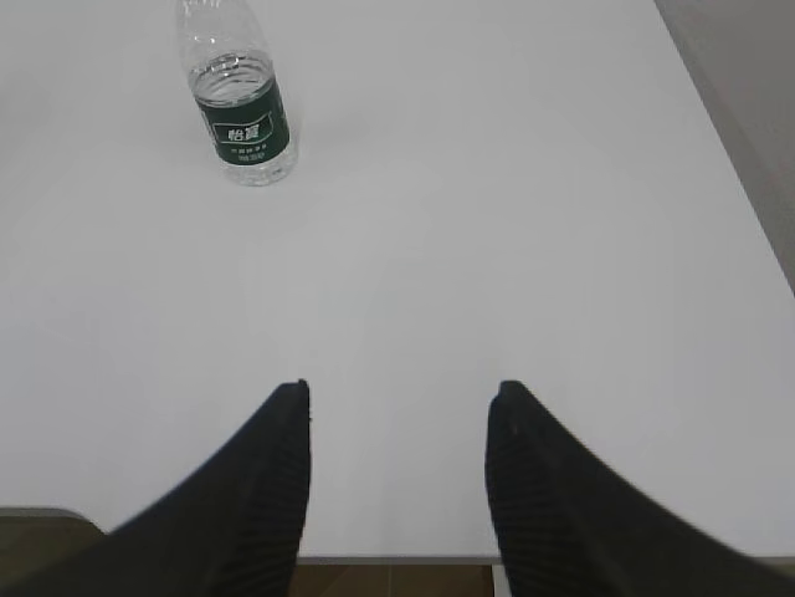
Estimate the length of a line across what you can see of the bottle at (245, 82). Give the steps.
Real size: about 5.8 cm
Edges: (195, 102), (274, 72)
Size in the image = sqrt((274 - 195)^2 + (102 - 72)^2) = 85 px
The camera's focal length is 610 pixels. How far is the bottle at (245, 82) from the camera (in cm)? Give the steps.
Depth = focal length * real size / size in the image = 610 * 5.8 / 85 = 41.6 cm
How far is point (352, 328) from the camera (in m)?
0.395
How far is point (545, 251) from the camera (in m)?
0.429
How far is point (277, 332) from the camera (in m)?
0.395
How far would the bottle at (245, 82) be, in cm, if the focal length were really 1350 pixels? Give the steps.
Depth = focal length * real size / size in the image = 1350 * 5.8 / 85 = 92.1 cm
